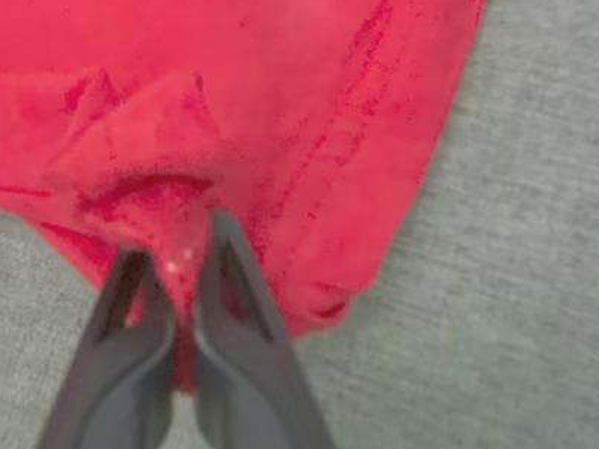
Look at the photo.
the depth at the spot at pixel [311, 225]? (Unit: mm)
~132 mm
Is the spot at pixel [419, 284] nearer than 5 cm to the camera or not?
No
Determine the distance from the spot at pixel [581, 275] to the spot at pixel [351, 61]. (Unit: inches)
~2.2 in
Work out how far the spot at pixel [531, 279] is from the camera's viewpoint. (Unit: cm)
~13.5 cm
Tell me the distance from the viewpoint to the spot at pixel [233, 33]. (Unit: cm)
~13.8 cm
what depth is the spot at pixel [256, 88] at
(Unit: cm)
~13.5 cm
